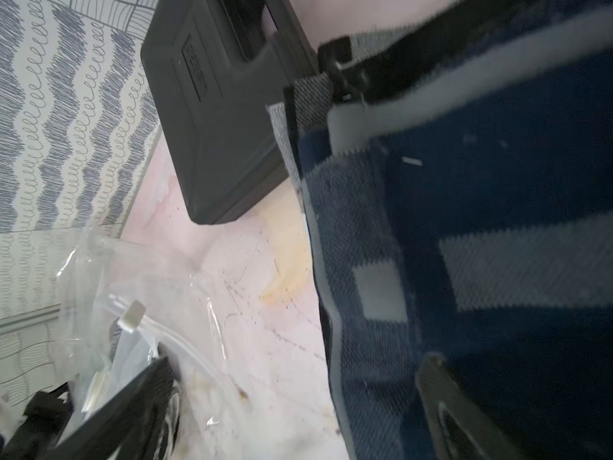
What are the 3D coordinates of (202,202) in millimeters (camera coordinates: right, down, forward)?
(-106, -26, 254)

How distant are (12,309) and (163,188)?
0.61 meters

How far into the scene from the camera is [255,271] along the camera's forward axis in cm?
31.1

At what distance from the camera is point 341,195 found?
14.1 cm

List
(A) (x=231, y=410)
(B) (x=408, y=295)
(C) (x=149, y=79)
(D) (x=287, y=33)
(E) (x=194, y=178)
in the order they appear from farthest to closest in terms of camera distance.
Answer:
(A) (x=231, y=410)
(C) (x=149, y=79)
(E) (x=194, y=178)
(D) (x=287, y=33)
(B) (x=408, y=295)

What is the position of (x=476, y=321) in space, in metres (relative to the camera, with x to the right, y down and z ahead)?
(0.076, 0.038, 0.122)

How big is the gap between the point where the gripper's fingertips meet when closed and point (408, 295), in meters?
0.07

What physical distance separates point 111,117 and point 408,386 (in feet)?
1.65

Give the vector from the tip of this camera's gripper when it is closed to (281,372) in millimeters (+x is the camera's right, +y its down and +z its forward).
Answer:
(-25, 105, 206)

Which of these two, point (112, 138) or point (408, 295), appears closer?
point (408, 295)

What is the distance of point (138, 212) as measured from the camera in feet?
1.64

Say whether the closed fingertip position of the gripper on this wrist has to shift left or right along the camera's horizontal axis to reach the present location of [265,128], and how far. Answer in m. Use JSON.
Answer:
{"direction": "left", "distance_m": 0.027}

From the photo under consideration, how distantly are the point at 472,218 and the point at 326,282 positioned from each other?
2.99 inches

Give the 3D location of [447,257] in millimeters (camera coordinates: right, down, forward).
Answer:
(67, 12, 128)

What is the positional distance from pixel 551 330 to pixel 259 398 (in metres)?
0.32

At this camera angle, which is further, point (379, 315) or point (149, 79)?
point (149, 79)

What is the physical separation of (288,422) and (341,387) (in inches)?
7.62

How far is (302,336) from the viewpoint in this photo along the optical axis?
278 mm

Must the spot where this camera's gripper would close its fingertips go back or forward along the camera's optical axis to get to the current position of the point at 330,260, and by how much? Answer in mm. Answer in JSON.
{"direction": "forward", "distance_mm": 48}

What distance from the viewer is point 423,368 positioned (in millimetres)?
96

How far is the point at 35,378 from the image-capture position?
0.64m

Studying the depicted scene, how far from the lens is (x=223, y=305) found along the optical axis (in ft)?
1.18

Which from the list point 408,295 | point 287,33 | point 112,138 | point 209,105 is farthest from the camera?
point 112,138

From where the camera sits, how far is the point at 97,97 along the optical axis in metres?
0.35

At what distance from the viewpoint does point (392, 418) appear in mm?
142

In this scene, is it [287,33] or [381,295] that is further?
[287,33]
